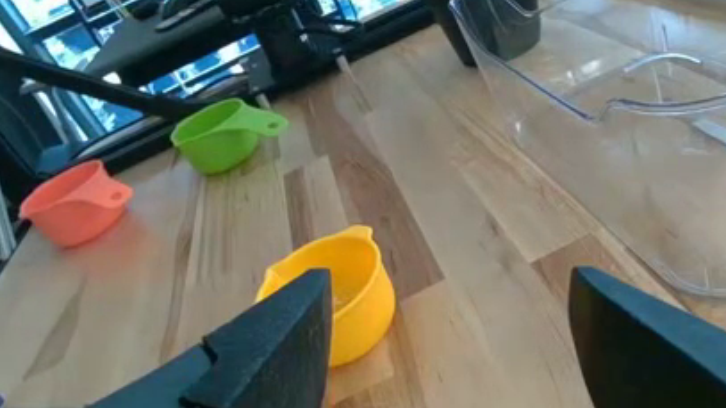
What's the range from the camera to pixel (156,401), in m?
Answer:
0.060 metres
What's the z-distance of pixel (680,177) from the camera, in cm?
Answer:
30.9 centimetres
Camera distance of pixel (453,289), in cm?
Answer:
31.9 centimetres
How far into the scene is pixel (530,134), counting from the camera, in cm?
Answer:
41.4 centimetres
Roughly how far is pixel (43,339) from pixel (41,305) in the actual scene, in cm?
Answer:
6.0 centimetres
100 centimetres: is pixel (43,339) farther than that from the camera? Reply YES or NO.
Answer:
NO
